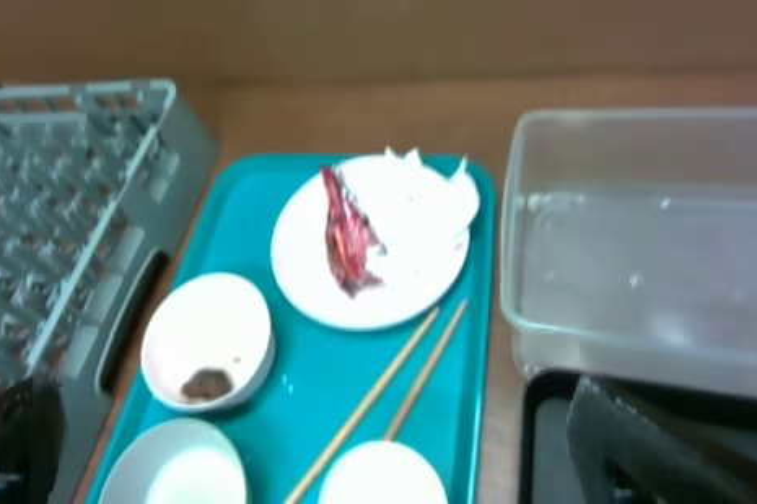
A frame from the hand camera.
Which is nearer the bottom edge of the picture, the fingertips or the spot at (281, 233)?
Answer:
the fingertips
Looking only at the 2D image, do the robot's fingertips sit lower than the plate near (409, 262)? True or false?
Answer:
true
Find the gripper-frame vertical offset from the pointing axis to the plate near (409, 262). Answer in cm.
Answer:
down: 17.2 cm
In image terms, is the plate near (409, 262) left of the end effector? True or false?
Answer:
false
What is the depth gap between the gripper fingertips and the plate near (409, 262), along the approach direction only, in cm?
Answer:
approx. 34.4 cm
